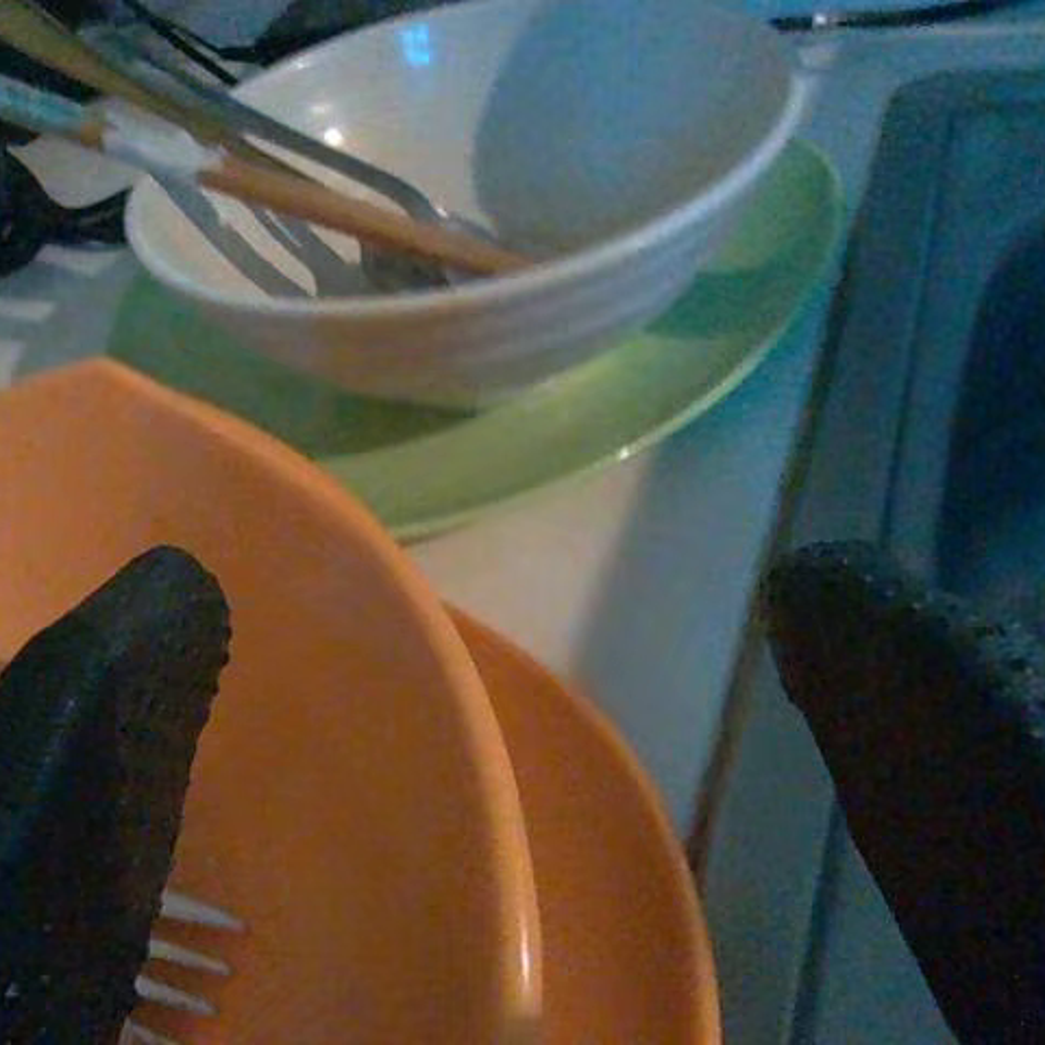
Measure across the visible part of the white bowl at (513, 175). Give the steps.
Physical size ≈ 14.2 cm
Edges: (204, 314), (786, 53)
Size in pixels = √((786 − 204)² + (314 − 53)²) = 638 px
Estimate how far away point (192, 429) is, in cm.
15.1
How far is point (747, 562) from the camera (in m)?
0.192
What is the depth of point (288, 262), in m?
0.232
